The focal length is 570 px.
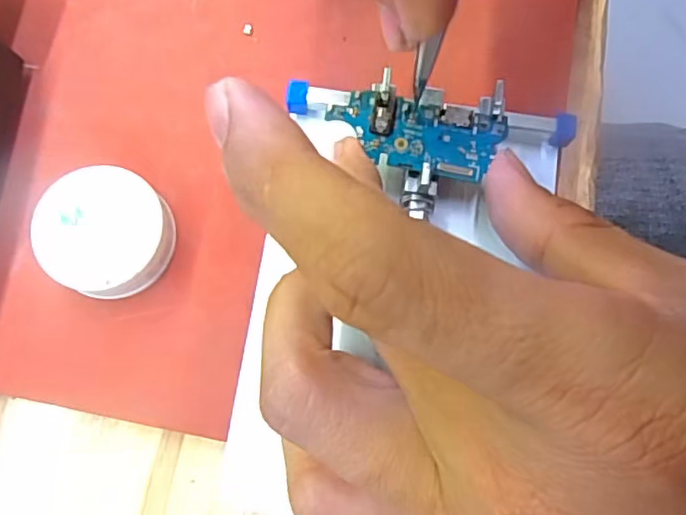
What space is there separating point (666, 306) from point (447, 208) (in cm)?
6.8

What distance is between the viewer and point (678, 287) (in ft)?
0.381

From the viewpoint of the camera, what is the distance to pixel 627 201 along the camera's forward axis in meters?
0.304

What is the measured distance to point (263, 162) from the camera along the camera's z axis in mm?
90

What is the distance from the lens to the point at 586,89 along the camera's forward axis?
18.7 centimetres

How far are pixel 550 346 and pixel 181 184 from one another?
124mm

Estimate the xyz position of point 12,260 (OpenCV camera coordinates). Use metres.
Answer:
(-0.095, 0.001, 0.164)

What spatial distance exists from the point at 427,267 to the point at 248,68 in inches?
4.88

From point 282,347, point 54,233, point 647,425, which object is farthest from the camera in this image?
point 54,233

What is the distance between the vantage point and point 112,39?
181mm

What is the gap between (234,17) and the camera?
0.184 metres

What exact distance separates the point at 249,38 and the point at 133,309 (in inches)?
3.61

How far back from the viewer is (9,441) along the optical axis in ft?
0.521

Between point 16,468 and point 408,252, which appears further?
point 16,468

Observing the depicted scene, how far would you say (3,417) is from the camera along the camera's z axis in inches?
6.30

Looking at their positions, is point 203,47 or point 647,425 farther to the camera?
point 203,47

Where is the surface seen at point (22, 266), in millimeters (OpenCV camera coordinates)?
(-92, 3, 164)

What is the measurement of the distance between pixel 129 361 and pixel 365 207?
0.102 meters

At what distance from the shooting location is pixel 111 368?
156mm

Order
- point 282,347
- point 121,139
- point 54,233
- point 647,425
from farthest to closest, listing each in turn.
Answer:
point 121,139, point 54,233, point 282,347, point 647,425

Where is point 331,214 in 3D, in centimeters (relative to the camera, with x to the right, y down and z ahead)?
(-0.2, -0.6, 8.3)

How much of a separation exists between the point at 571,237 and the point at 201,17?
13.3 cm

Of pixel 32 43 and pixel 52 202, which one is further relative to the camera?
pixel 32 43
